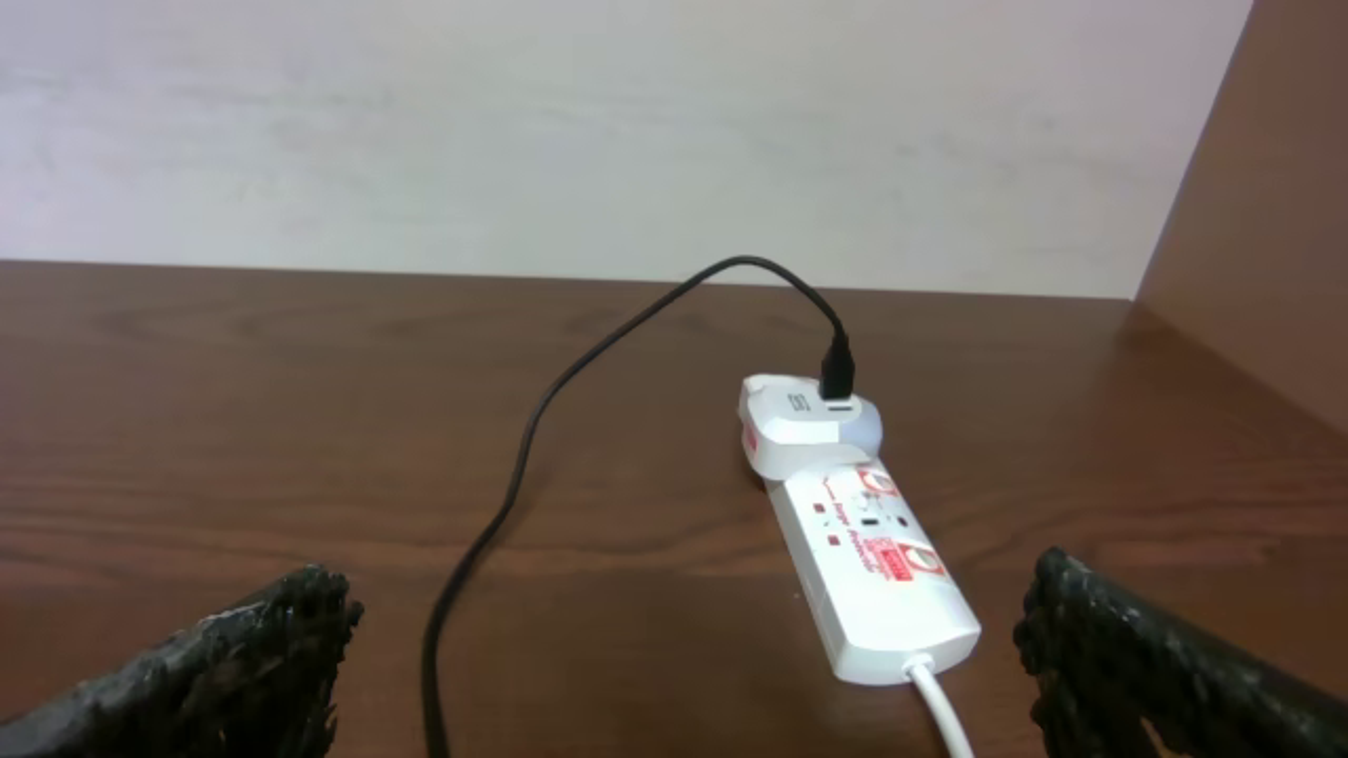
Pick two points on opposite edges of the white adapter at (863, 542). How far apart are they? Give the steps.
True size: about 15.1 cm
Edges: (797, 378), (913, 665)
Apparent size = sqrt((913 - 797)^2 + (665 - 378)^2) = 310 px
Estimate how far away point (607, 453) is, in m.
0.403
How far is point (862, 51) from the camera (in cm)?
55.4
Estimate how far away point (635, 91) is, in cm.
55.1
